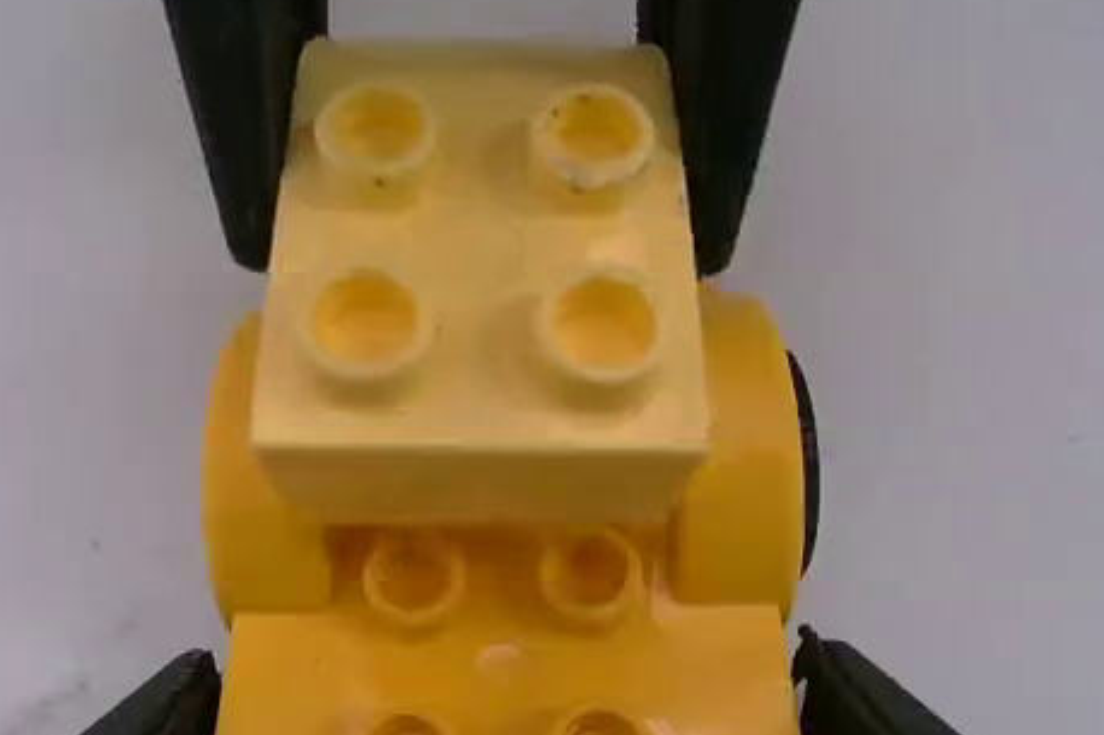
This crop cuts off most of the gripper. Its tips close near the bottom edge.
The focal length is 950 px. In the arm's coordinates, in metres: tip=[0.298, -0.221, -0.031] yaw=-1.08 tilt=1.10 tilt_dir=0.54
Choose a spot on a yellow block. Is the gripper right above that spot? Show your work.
Yellow block: pixel (480, 355)
Spot straight below the gripper: (514, 700)
Error right in the picture ≈ 0.003 m
Error up in the picture ≈ 0.011 m
Picture right, in the arm's axes = (cos(yaw), sin(yaw)) = (cos(-1.08), sin(-1.08)) = (0.471, -0.882)
Picture up, in the arm's axes = (-sin(yaw), cos(yaw)) = (0.882, 0.471)
Move = error right × picture right + error up × picture up = 0.003 × (0.471, -0.882) + 0.011 × (0.882, 0.471) = (0.011, 0.003) m
Target = tip + move = (0.298, -0.221) + (0.011, 0.003) = (0.309, -0.218) m
Length of the move = √(0.011² + 0.003²) = 0.011 m
Lined up (within 0.02 m)? 0.011 < 0.02, so yes
